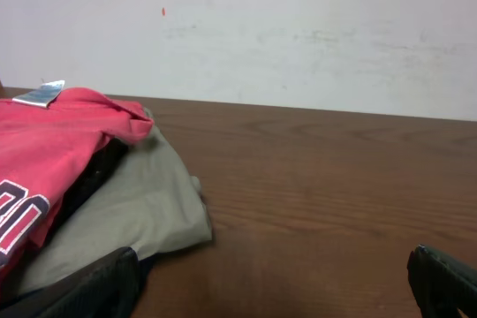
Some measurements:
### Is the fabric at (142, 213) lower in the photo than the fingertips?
No.

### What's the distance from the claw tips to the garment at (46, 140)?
21.0 cm.

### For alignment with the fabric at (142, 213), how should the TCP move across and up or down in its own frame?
Left: 10.7 cm, down: 6.9 cm.

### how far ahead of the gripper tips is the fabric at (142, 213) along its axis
11.8 cm.

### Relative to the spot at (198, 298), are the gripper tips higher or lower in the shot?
Higher.

